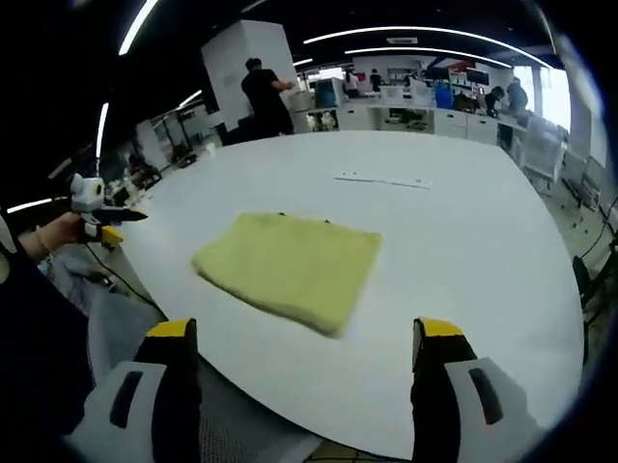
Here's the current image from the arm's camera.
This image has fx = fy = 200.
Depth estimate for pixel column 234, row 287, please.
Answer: 34.9 centimetres
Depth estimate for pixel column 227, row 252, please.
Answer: 43.7 centimetres
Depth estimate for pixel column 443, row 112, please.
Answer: 150.3 centimetres
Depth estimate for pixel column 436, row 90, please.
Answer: 148.5 centimetres
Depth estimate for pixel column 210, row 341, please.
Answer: 27.6 centimetres
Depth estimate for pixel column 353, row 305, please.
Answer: 28.1 centimetres
